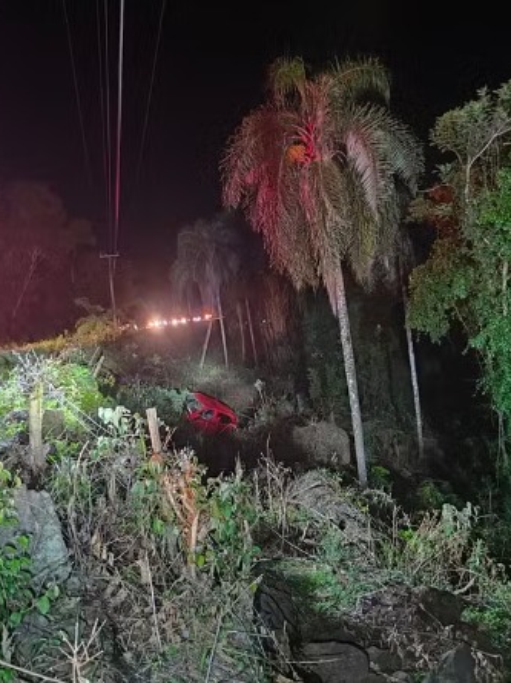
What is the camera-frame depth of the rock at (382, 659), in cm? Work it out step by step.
Edge pixels: (369, 657), (403, 665)
Real size parallel to the image plane ≈ 26.5 cm
Size in pixels = √((403 − 369)² + (665 − 657)²) = 35 px
Focal length ≈ 720 px
Distance = focal length × real size ÷ size in pixels = 720 × 26.5 ÷ 35 = 545.1 cm
